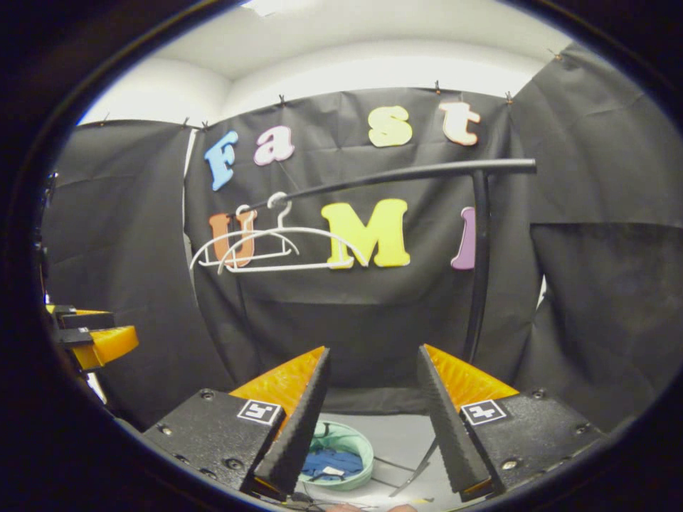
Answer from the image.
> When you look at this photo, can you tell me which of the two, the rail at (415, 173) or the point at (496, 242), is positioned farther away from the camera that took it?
the point at (496, 242)
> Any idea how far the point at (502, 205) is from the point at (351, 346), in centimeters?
105.7 centimeters
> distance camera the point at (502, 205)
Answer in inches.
31.1 inches
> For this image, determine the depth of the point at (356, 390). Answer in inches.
47.0 inches
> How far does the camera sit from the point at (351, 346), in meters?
1.069 meters
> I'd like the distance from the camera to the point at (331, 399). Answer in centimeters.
120.2 centimeters
